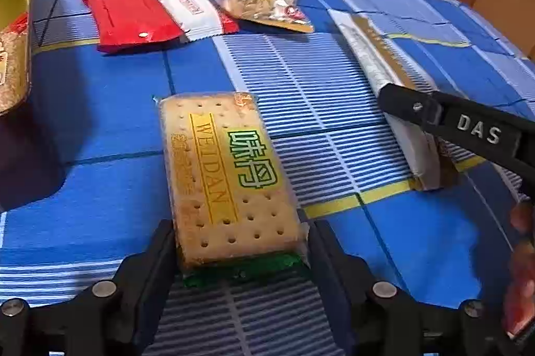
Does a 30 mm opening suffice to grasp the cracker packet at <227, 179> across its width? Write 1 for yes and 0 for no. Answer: 0
